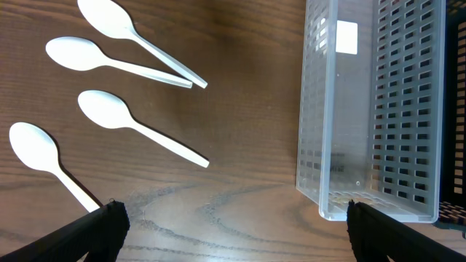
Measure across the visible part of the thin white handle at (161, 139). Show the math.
Physical span ≈ 9.9 cm
Edge pixels: (134, 124), (207, 165)
Span in pixels = √((207 − 134)² + (165 − 124)²) = 84 px
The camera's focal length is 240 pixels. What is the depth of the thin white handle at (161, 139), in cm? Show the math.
Depth = focal length × physical span ÷ span in pixels = 240 × 9.9 ÷ 84 = 28.3 cm
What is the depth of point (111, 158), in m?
0.273
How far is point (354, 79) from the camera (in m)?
0.326
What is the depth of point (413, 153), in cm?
25.9
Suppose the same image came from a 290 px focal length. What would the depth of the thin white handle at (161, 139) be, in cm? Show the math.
Depth = focal length × physical span ÷ span in pixels = 290 × 9.9 ÷ 84 = 34.2 cm
